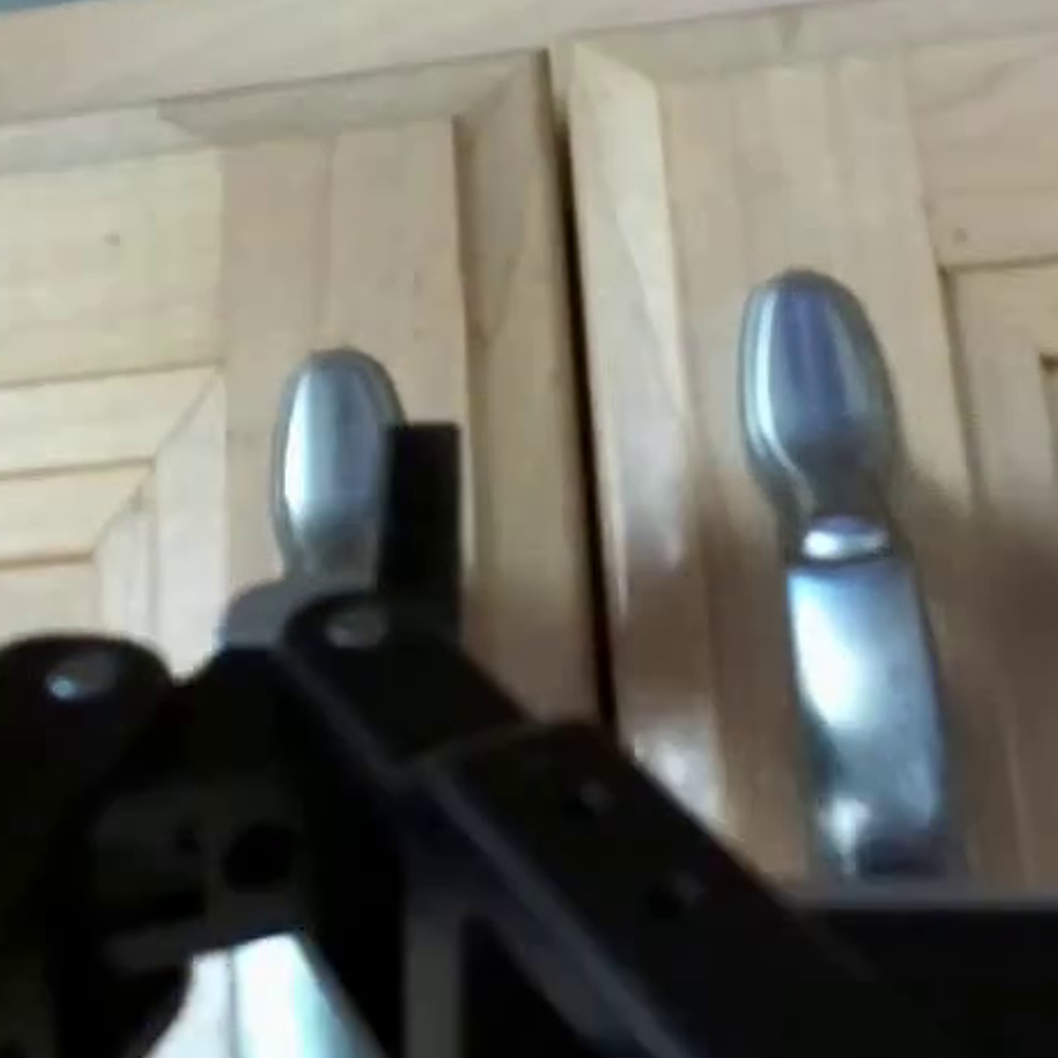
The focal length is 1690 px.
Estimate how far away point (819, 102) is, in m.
0.19
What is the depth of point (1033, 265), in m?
0.18
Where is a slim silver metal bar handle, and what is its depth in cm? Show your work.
Pixel: (863, 698)
Edge pixels: (784, 587), (911, 567)
Span in pixels = √((911 - 784)² + (587 - 567)²) = 129 px
Real span ≈ 1.1 cm
Depth = focal length × real span / span in pixels = 1690 × 1.1 / 129 = 14.4 cm
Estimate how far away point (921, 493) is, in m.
0.17
